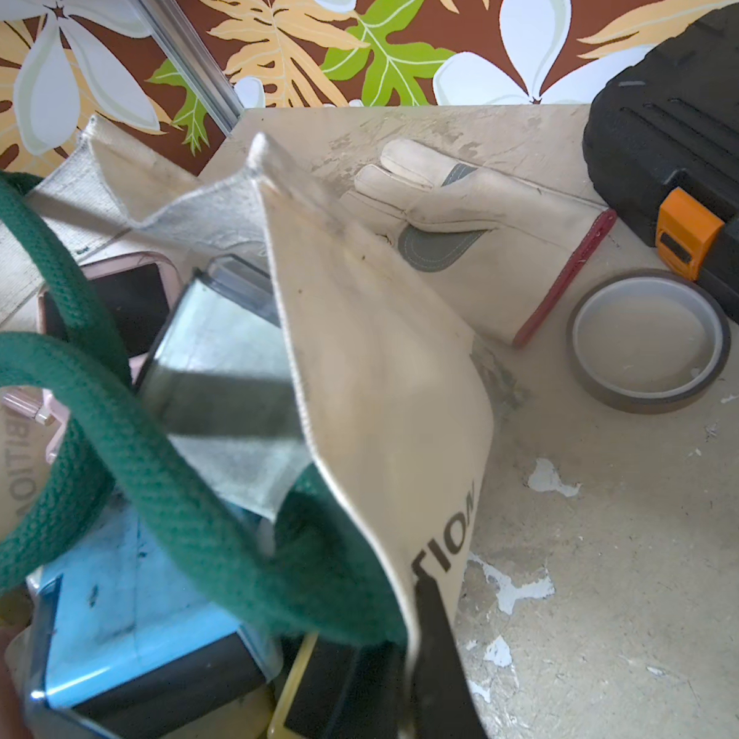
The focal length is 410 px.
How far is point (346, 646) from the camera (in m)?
0.075
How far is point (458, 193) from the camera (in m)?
0.370
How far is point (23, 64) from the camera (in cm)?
45.3
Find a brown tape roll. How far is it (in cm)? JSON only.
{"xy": [646, 338], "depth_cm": 27.6}
